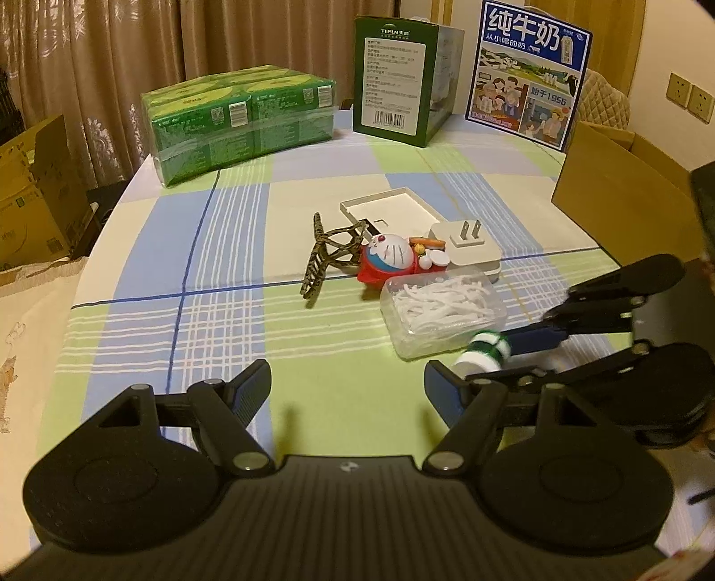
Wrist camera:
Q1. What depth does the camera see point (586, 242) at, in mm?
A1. 344 mm.

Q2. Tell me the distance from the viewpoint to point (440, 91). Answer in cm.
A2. 47.3 cm or so.

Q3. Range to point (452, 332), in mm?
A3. It's 222 mm away.

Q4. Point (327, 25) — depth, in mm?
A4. It's about 1037 mm away.

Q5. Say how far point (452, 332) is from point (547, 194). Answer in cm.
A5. Roughly 34.0 cm.

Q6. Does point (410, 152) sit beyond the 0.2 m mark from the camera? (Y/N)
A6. Y

